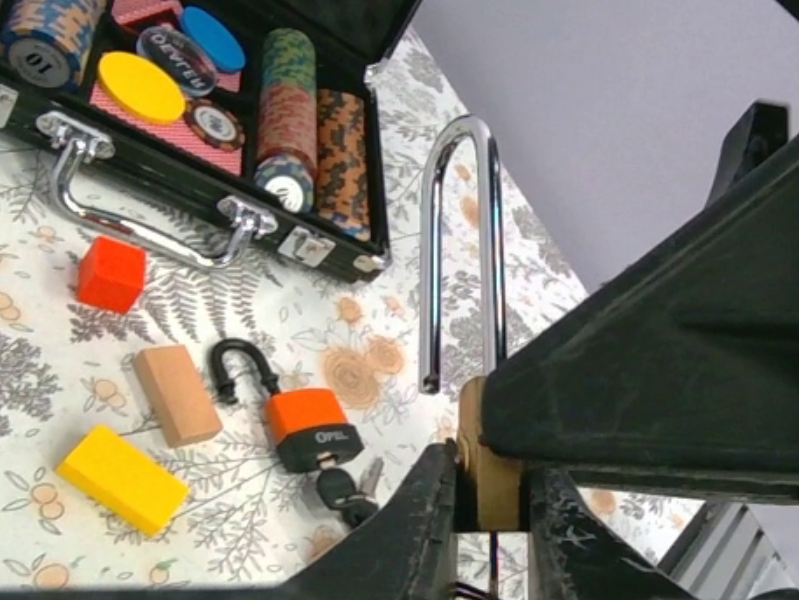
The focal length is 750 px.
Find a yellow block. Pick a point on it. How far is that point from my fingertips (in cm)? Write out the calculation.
Where the fingertips would meet: at (492, 466), depth: about 14.9 cm
Yellow block: at (121, 478), depth: about 32.6 cm
Ahead = object depth - fingertip depth = 32.6 - 14.9 = 17.7 cm
Right of the fingertips: about -16.4 cm
Down from the fingertips: about 2.8 cm
Total distance = sqrt(ahead^2 + right^2 + down^2) = sqrt(17.7^2 + (-16.4)^2 + 2.8^2) = 24.3 cm
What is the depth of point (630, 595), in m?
0.08
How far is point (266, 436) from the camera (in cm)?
40.7
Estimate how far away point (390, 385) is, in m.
0.50
